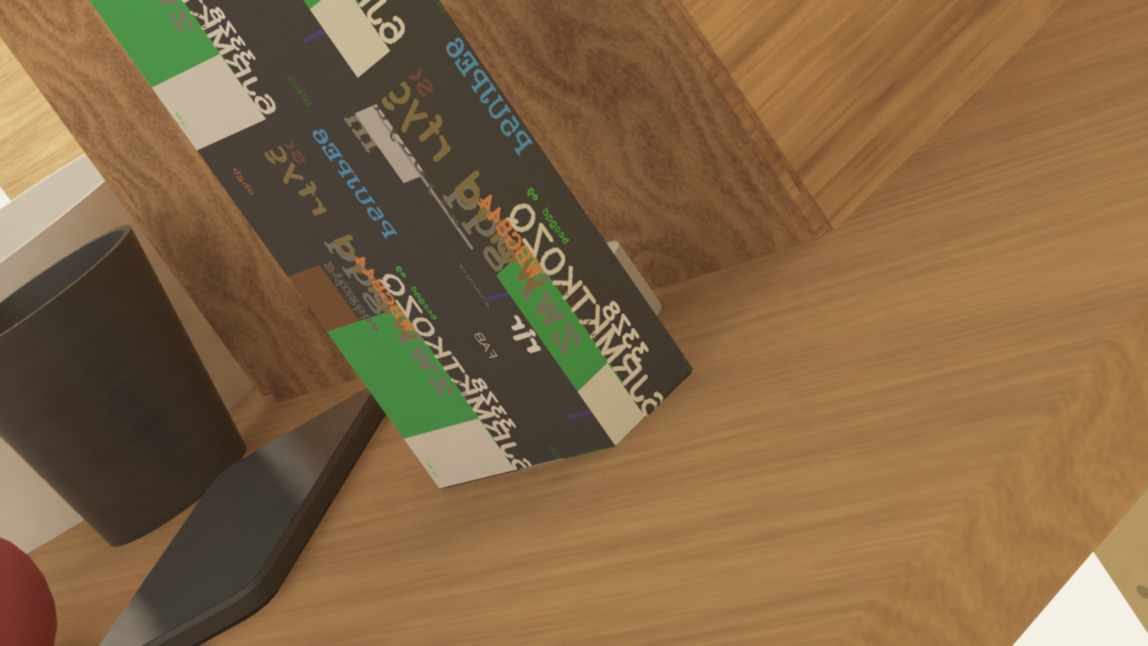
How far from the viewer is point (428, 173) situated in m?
0.85

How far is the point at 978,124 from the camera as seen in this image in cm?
92.7

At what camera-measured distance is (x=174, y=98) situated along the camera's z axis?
0.90 metres

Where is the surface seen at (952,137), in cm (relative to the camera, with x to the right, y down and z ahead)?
(10.7, -5.2, 93.2)

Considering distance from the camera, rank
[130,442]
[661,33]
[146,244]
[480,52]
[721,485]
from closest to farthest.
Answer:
[721,485] → [661,33] → [480,52] → [130,442] → [146,244]

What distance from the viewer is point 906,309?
0.82 m

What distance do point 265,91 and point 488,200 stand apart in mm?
68

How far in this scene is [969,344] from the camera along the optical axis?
76.3 centimetres

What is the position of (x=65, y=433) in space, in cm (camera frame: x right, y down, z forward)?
(-17.1, 3.7, 110.2)

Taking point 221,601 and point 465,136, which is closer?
point 465,136

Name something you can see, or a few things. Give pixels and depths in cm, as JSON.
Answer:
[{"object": "phone", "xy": [247, 531], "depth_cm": 99.6}]

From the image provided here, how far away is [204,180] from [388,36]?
28.3 cm

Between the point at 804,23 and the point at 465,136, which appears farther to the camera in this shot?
the point at 804,23

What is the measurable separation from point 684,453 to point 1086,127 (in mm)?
140

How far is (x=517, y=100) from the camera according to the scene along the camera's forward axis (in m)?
0.98

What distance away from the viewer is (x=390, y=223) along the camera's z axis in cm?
87.0

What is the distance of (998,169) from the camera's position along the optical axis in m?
0.88

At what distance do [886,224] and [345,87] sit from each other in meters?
0.16
